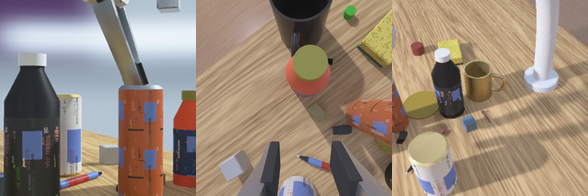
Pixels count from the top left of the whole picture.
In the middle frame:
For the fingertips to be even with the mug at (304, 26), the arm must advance ten centimetres.
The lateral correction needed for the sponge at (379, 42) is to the right.
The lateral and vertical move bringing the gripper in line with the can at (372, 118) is eight centimetres right and one centimetre up.
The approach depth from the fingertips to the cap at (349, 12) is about seventeen centimetres.
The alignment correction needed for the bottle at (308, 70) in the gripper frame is zero centimetres right and six centimetres up.
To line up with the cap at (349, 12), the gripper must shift right.
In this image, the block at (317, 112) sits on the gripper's right.
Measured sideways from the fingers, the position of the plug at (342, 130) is eight centimetres right.
